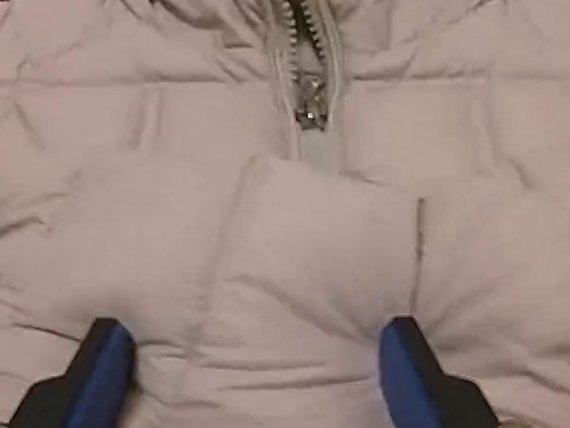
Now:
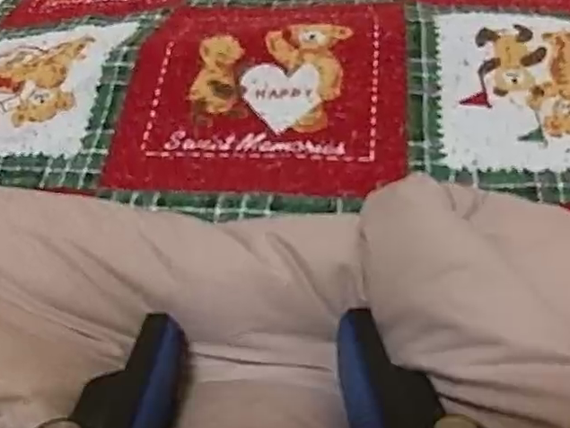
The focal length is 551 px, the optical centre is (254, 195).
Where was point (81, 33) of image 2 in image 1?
out of view
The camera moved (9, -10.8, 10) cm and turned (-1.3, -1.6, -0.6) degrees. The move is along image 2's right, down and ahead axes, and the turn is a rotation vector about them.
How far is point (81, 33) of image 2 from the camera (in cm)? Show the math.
In image 1: out of view, so can't triangulate
Depth ≈ 20.6 cm
